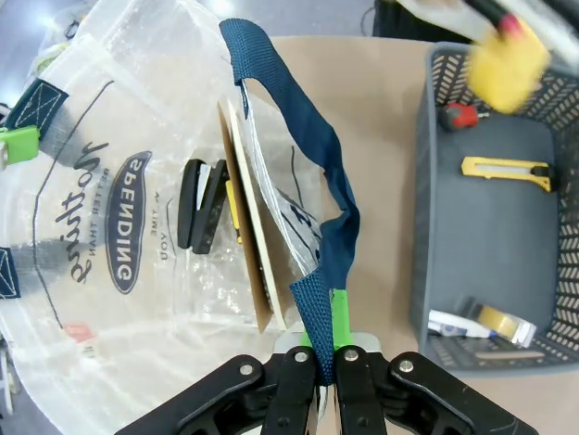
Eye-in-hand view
Q: Can you tell me which is farther away, the surface at [505, 319] or the yellow utility knife at [502, 169]?
A: the yellow utility knife at [502, 169]
Q: Estimate how far from the lens the tape roll at [495, 319] is. In cm, please.
A: about 31.2 centimeters
Q: Of the two, the surface at [350, 109] and the surface at [358, 417], which is closest to the camera?
A: the surface at [358, 417]
Q: distance from camera to the surface at [322, 81], in cm?
A: about 42.7 centimeters
Q: I need to know: is the surface at [460, 265] over 50 centimeters from the camera?
A: no
Q: Estimate the camera's range to the surface at [476, 222]. In cm, please.
A: about 36.6 centimeters
Q: What's the depth to the surface at [462, 403], in cm?
A: about 7.3 centimeters
